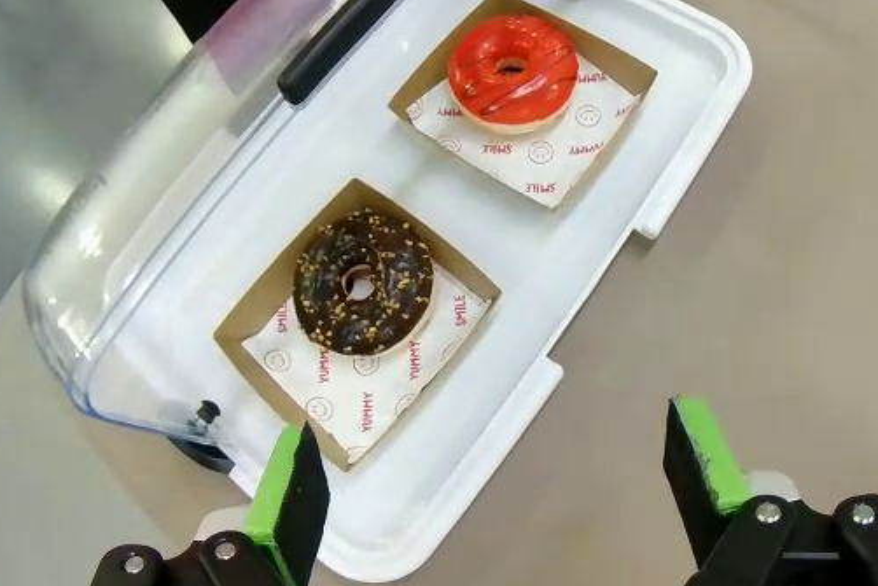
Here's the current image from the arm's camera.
(1) If the picture were flipped upside down, would the chocolate donut seen at x=362, y=272 be above the red donut seen at x=515, y=67?
Solution: yes
(2) If every pixel's x is replaced by the image width minus x, which side of the chocolate donut seen at x=362, y=272 does the red donut seen at x=515, y=67 land on, right or left?
Solution: left
(3) If this photo were printed on thin paper and viewed through the back against a light, would the red donut seen at x=515, y=67 appear to the left or right of the chocolate donut seen at x=362, y=272?
Solution: left
(4) If you slide a sheet of paper up over the printed photo from its bottom edge, which of the chocolate donut seen at x=362, y=272 or the red donut seen at x=515, y=67 gets hidden first?
Solution: the chocolate donut
